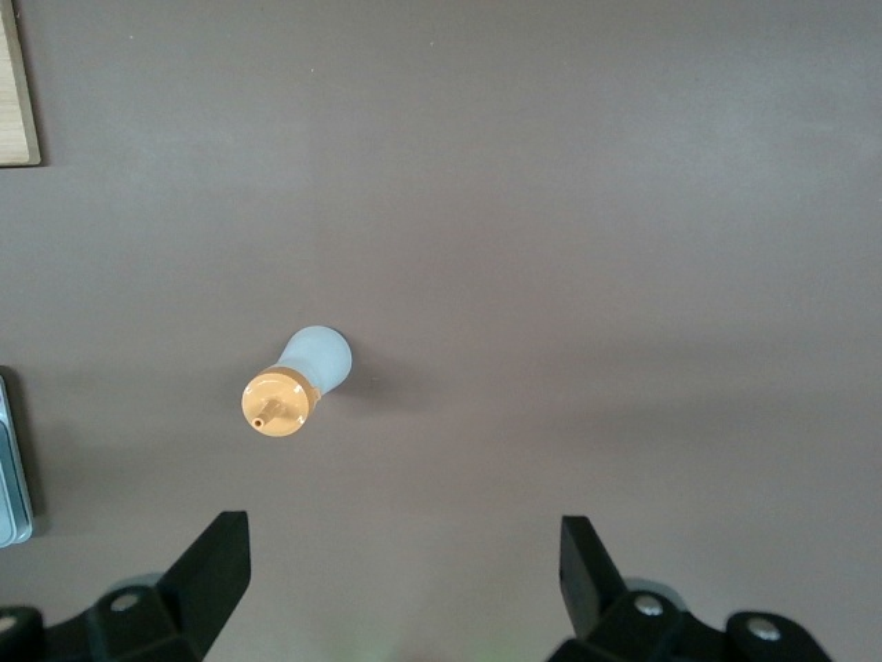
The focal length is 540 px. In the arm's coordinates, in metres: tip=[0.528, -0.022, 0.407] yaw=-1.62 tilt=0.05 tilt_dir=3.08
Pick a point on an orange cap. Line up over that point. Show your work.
Orange cap: at (280, 399)
Going straight down, the gripper lands at: (430, 325)
Error right in the picture ≈ -0.114 m
Error up in the picture ≈ -0.032 m
Picture right, in the arm's axes = (cos(yaw), sin(yaw)) = (cos(-1.62), sin(-1.62)) = (-0.049, -0.999)
Picture up, in the arm's axes = (-sin(yaw), cos(yaw)) = (0.999, -0.049)
Move = error right * picture right + error up * picture up = -0.114 * (-0.049, -0.999) + (-0.032) * (0.999, -0.049) = (-0.026, 0.115) m
Target = tip + move = (0.528, -0.022) + (-0.026, 0.115) = (0.502, 0.093) m
Distance to move = sqrt((-0.026)^2 + 0.115^2) = 0.118 m
Lined up before moving (within 0.02 m)? 0.118 >= 0.02, so no
